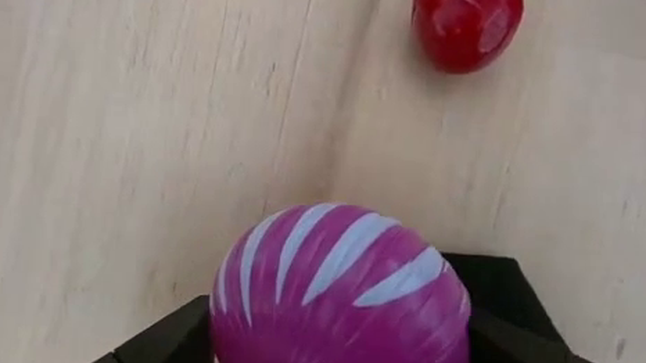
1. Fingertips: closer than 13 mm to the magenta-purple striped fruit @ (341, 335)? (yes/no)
No
